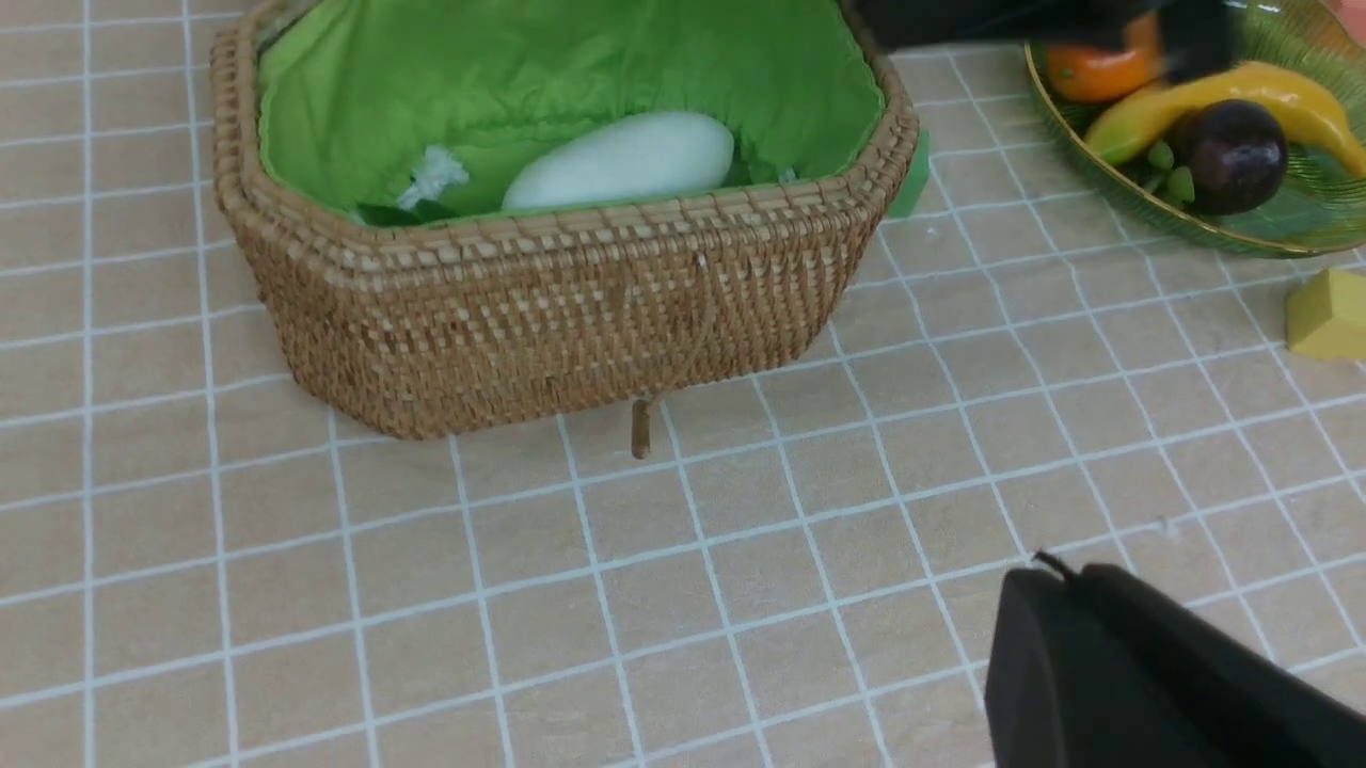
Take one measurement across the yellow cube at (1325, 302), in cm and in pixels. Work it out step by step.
Physical span ~ 4.9 cm
Opposite edges: (1325, 269), (1325, 358)
Span in the image = 358 - 269 = 89 px
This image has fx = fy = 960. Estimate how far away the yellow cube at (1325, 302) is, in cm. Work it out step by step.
Depth = focal length * physical span / span in the image = 960 * 4.9 / 89 = 52.9 cm
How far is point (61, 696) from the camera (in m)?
0.359
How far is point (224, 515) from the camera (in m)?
0.404
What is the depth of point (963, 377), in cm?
49.7
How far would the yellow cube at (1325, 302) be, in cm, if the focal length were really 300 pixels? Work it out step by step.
Depth = focal length * physical span / span in the image = 300 * 4.9 / 89 = 16.5 cm
